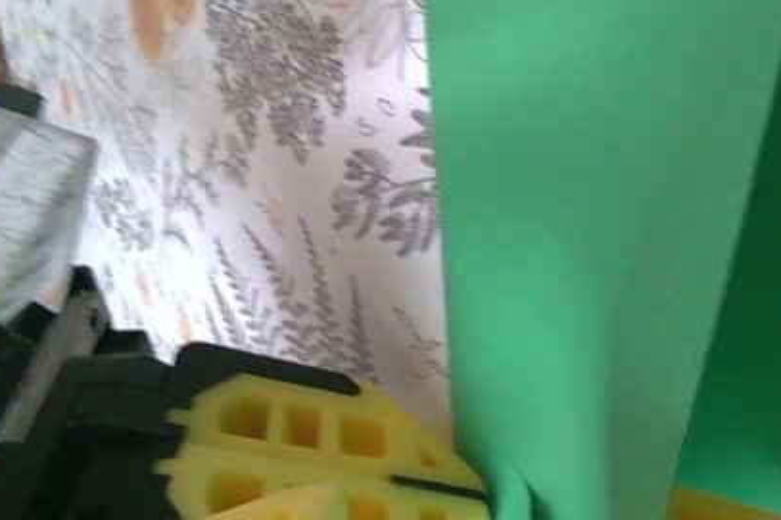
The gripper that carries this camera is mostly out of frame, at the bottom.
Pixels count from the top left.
| sideways alignment to the paper near (620,192) (cm; count right as positive) | +2.1 |
| TCP vertical move in camera frame for the paper near (620,192) | up |
